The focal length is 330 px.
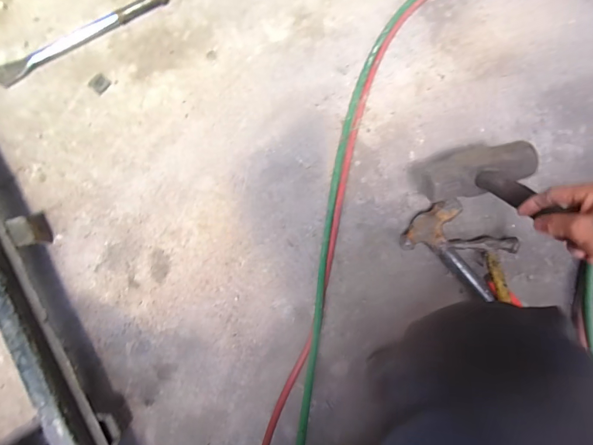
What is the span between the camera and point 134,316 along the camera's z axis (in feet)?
1.824

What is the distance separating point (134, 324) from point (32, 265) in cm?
19.0

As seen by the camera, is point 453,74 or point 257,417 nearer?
point 257,417

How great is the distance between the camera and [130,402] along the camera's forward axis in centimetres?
53.0

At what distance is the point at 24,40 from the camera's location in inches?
26.84

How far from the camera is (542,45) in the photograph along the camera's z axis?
64.2 centimetres

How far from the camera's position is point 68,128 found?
2.055ft

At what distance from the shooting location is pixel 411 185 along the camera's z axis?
0.612m

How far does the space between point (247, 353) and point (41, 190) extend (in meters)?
0.482

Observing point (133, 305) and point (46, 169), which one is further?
point (46, 169)

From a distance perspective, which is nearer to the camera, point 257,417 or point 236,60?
point 257,417

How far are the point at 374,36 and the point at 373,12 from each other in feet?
0.186

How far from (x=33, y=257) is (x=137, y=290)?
0.173m

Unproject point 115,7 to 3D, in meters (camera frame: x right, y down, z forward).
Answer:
(-0.372, -0.443, 0.677)

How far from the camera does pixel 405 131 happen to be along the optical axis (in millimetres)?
624

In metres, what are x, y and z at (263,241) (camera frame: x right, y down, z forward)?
(-0.059, 0.034, 0.581)

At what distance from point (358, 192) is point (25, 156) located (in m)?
0.628

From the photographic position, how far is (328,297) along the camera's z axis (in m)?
0.567

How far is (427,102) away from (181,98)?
1.562 feet

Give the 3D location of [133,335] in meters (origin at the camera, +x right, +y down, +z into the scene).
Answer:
(-0.275, 0.191, 0.554)

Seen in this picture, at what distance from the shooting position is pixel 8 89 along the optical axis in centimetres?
64.1
